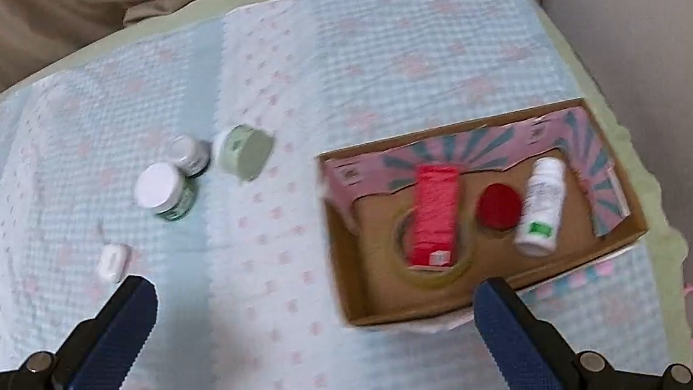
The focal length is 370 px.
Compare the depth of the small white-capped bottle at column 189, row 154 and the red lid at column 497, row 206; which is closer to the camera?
The red lid
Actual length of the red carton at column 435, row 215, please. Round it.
0.10 m
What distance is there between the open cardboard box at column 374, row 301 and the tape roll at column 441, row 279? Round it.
0.08 m
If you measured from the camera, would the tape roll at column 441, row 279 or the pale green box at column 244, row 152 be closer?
The tape roll
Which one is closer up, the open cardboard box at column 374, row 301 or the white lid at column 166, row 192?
The open cardboard box
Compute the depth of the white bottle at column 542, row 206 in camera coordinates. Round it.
0.35 m
